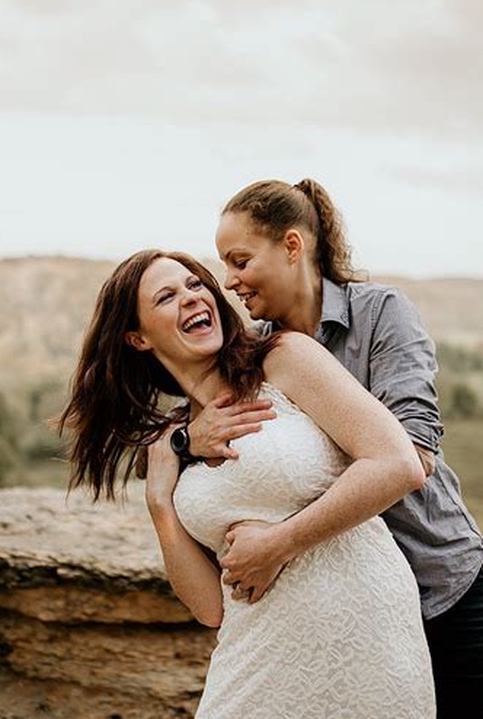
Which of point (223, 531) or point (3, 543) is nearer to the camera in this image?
point (223, 531)

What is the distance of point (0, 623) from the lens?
3266 millimetres

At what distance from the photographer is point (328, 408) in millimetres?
1636

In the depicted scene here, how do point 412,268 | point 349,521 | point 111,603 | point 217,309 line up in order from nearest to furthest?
point 349,521 → point 217,309 → point 111,603 → point 412,268

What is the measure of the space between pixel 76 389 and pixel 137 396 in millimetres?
130

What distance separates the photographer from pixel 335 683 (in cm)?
162

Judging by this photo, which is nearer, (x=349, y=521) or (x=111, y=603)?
(x=349, y=521)

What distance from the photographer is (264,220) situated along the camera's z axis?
194 cm

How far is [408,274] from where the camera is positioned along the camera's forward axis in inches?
200

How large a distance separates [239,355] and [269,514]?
0.31m

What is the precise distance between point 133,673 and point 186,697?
0.20 meters

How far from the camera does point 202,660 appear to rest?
319cm

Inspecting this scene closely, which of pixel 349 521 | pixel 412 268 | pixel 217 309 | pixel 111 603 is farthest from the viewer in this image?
pixel 412 268

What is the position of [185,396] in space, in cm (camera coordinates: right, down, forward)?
(-12, 8, 198)

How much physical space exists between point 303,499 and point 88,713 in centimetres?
184

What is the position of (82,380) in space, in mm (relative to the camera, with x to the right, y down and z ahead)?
(-335, 44, 1963)

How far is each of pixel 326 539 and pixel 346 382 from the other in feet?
0.89

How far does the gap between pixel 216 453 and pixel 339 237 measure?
64 cm

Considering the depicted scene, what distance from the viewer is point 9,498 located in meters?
3.67

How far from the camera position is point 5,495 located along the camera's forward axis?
12.2ft

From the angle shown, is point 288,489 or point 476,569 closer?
point 288,489

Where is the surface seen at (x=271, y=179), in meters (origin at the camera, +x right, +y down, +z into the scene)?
(0.06, -0.39, 2.02)

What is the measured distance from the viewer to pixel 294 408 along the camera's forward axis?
1.69m
